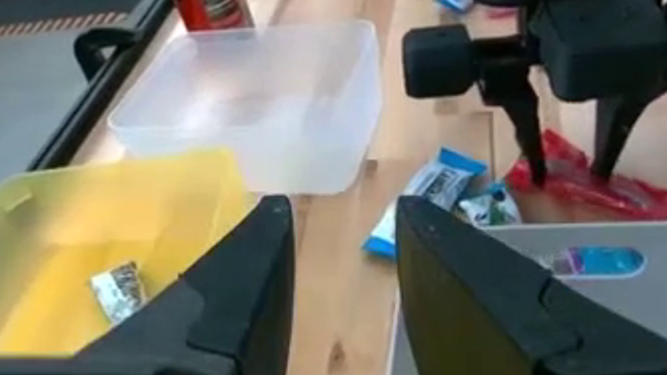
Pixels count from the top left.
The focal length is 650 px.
Q1. How far from the camera would you say the red candy packet located at (634, 200) is, in cm? A rough figure will do.
A1. The range from the camera to the red candy packet located at (634, 200) is 36 cm.

Q2. how much to nudge the hand left or right for the shallow yellow plastic bin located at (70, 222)
Give it in cm. A rough figure will do.
A2. The left/right gap between the gripper fingers and the shallow yellow plastic bin measures 17 cm left.

Q3. I'm aiming for the red candy packet located at (634, 200): left or right from here?
A3. From the hand's current position, the red candy packet located at (634, 200) is to the right.

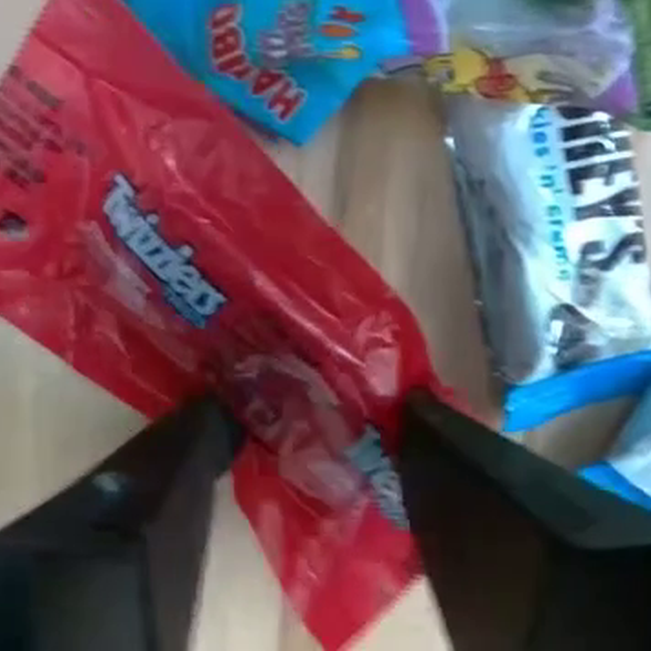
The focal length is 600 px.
Q4. How far from the camera would you say the red candy packet located at (110, 220) is, in cm? A rough figure will do.
A4. The range from the camera to the red candy packet located at (110, 220) is 8 cm.

Q5. how much to nudge the hand left or right for the red candy packet located at (110, 220)
Give it in cm. A rough figure will do.
A5. The left/right gap between the gripper fingers and the red candy packet located at (110, 220) measures 3 cm left.

